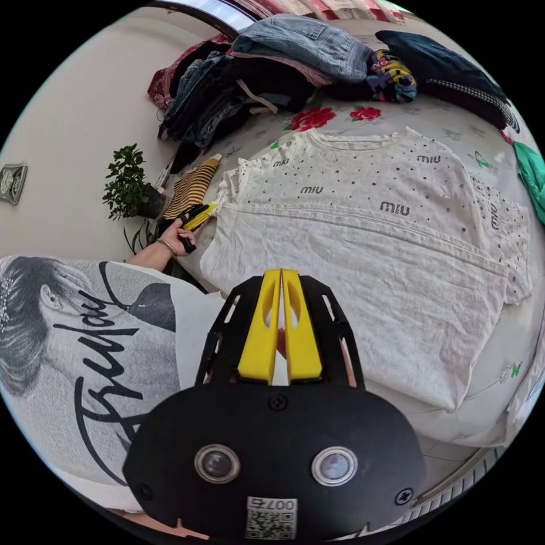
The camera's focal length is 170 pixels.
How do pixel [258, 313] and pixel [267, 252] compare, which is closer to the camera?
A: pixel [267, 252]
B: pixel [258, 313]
B
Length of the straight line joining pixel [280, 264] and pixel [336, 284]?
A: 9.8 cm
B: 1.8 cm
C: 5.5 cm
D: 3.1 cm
A
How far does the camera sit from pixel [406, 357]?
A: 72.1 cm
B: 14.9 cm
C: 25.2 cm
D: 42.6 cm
B
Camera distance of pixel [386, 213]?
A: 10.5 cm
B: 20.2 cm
B
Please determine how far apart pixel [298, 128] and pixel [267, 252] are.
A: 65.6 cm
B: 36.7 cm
B
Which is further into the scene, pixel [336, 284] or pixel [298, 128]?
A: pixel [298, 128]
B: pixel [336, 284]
A
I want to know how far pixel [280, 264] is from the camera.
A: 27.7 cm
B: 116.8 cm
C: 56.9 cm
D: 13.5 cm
A
